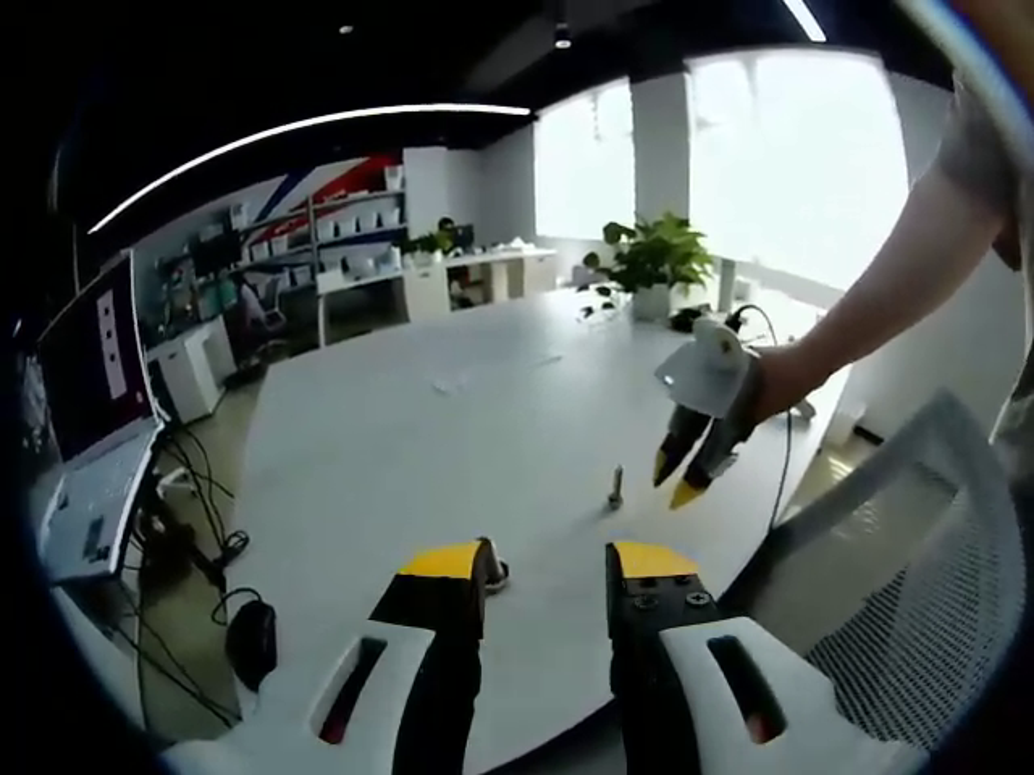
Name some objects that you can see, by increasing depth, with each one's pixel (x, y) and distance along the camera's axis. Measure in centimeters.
green potted plant: [650, 259]; 94.9 cm
white cabinet: [425, 289]; 295.9 cm
white cabinet: [533, 275]; 333.2 cm
white cabinet: [495, 273]; 352.6 cm

